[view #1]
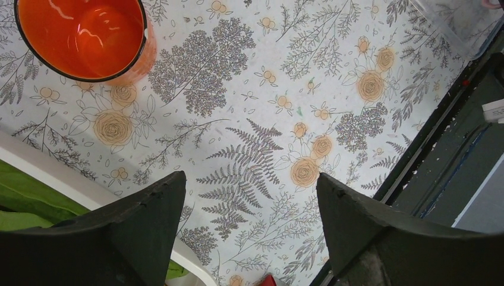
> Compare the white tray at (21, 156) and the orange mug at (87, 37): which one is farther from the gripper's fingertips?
The orange mug
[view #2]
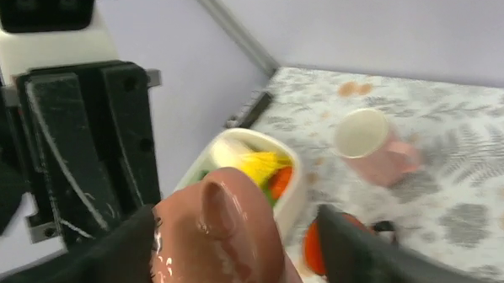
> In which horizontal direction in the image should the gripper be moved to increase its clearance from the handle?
Left
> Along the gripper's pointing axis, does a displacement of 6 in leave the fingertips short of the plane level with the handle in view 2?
Yes
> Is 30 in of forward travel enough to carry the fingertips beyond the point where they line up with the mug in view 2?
Yes
